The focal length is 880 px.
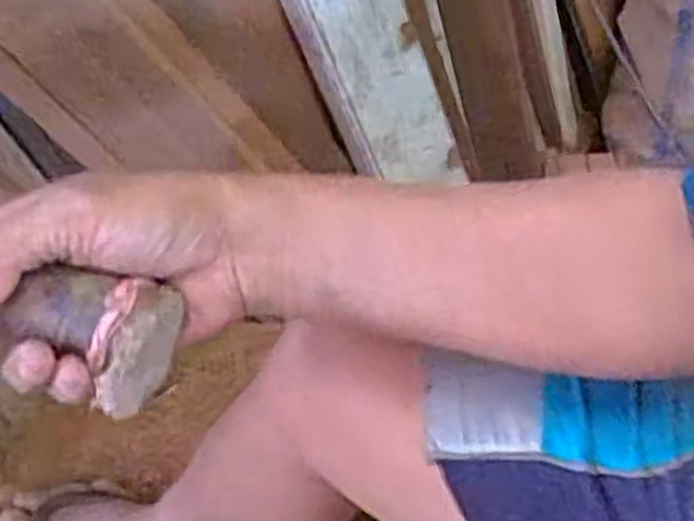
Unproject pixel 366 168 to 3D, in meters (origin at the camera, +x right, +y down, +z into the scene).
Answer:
(0.026, -0.120, 1.121)

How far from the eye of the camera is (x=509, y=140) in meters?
1.544

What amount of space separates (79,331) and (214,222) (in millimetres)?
69

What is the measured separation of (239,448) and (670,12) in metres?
1.047

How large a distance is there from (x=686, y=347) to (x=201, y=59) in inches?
28.00

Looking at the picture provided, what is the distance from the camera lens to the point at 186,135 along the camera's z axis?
3.424 feet

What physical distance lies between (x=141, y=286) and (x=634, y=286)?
9.02 inches

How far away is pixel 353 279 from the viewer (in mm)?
411

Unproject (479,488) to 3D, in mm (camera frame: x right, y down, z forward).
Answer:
(74, 123, 494)

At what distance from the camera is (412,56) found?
1091 mm

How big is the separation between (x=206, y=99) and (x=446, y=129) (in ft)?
1.000

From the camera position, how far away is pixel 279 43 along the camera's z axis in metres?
1.019

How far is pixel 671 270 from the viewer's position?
42.3 centimetres

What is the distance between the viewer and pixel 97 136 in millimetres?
995

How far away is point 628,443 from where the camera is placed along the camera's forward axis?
46.9cm

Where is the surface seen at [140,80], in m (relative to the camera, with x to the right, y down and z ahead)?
(-0.223, -0.199, 0.973)

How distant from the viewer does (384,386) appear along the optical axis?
0.495 meters
